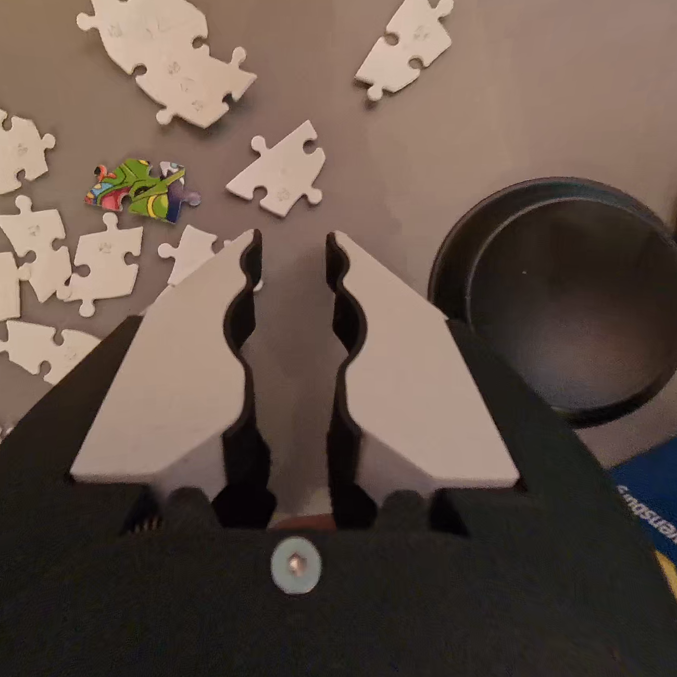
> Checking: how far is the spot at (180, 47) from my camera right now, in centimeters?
Approximately 14.5 centimeters.
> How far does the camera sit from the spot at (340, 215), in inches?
6.2 inches, roughly.
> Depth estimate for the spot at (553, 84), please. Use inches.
Depth: 6.0 inches.
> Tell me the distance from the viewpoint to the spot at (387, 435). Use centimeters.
It's about 7.4 centimeters away.
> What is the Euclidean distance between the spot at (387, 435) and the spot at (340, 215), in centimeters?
Estimated: 10.7 centimeters.
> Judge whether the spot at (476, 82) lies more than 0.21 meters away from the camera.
no
